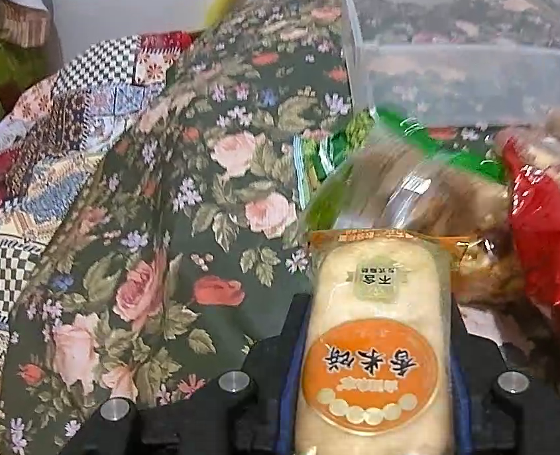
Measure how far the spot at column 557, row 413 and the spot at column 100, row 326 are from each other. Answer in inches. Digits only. 10.4
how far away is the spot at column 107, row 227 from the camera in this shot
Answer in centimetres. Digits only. 33.9
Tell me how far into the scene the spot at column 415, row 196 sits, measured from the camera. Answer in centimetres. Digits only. 17.0
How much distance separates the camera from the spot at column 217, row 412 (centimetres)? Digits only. 7.4
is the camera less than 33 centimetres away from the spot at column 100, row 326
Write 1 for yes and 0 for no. 1
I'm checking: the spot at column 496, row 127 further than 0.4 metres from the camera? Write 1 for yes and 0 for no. 0
